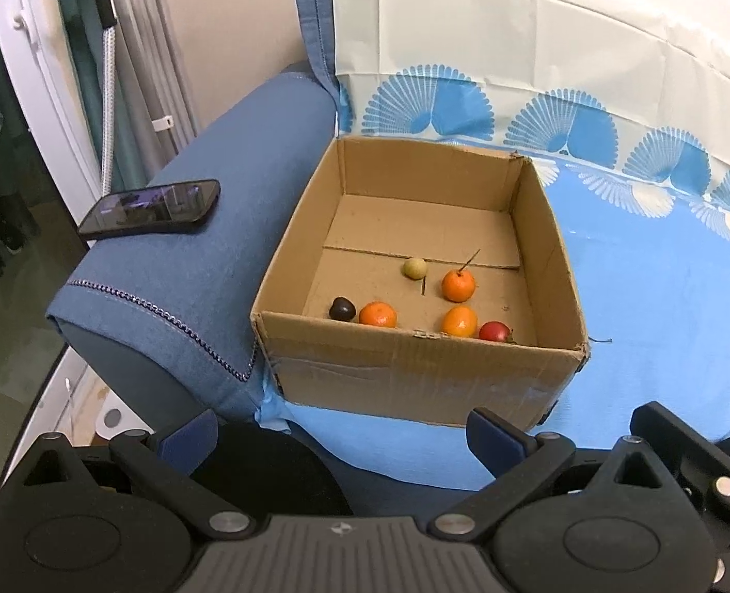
**Question:** Camera-to-surface at (x=332, y=267) range? (Unit: centimetres)
**Answer:** 47.7

**Question:** Out of the surface at (x=142, y=211) and the surface at (x=292, y=146), which is closer in?
**Answer:** surface at (x=142, y=211)

**Question:** Depth check: is the surface at (x=422, y=272) in front of the surface at (x=431, y=390) from the camera's point of view? True or false?
**Answer:** False

**Question:** Checking: how far is the surface at (x=658, y=372) from my camera right now? (Unit: centimetres)
**Answer:** 38.0

**Question:** Let me know the depth of the surface at (x=427, y=337). (Unit: centimetres)
**Answer:** 27.9

**Question:** Work out how far the surface at (x=658, y=372) is from the surface at (x=427, y=337). (Unit: centimetres)
**Answer:** 35.4

**Question:** Taking depth into account, what's the distance between the surface at (x=292, y=146) and the surface at (x=422, y=272)? (Unit: centimetres)
**Answer:** 26.2

